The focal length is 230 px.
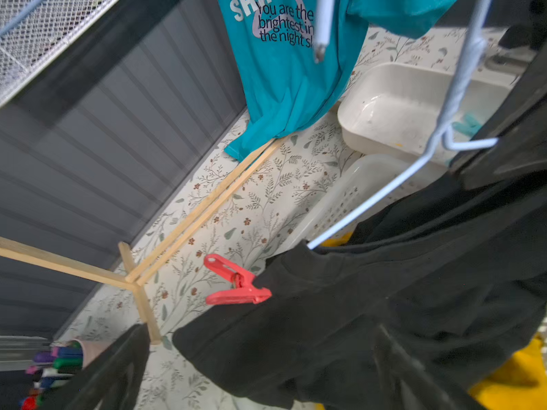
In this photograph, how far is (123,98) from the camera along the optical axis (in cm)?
46.0

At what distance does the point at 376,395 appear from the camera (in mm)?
221

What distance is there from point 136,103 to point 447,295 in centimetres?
59.5

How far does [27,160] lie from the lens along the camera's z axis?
0.38 metres

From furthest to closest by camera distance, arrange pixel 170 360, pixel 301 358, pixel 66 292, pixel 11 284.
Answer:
1. pixel 66 292
2. pixel 11 284
3. pixel 170 360
4. pixel 301 358

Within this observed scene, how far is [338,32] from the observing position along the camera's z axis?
34.9 cm

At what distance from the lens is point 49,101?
377mm

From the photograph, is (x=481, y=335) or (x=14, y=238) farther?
(x=14, y=238)

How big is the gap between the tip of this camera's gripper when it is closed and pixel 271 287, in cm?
6.2

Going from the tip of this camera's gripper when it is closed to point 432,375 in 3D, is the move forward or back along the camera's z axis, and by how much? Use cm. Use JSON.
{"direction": "back", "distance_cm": 2.5}

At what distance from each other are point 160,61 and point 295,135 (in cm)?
33.5

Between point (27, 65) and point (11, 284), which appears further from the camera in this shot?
point (11, 284)

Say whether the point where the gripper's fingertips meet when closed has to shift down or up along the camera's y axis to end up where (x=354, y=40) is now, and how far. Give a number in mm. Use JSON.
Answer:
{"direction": "up", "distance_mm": 274}

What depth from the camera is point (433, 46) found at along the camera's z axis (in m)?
0.54

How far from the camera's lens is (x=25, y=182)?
394 millimetres

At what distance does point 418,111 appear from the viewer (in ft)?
1.52

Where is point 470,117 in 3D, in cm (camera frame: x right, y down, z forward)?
(33.7, -14.2, 41.9)

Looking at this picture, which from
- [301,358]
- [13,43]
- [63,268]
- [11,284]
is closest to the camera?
[301,358]

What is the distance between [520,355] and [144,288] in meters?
0.58

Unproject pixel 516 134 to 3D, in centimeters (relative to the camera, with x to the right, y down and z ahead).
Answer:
(11.8, -3.2, 12.0)

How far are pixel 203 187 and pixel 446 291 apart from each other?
50.8 cm

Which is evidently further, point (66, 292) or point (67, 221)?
point (66, 292)

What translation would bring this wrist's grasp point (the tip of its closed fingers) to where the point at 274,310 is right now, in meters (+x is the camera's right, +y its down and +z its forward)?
(0.006, 0.028, 0.088)

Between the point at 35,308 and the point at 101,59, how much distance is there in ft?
1.74

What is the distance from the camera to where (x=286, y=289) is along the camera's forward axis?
0.16 metres

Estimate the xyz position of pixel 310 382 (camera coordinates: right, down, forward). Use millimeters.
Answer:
(36, 169, 237)

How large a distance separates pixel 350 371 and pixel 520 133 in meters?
0.22
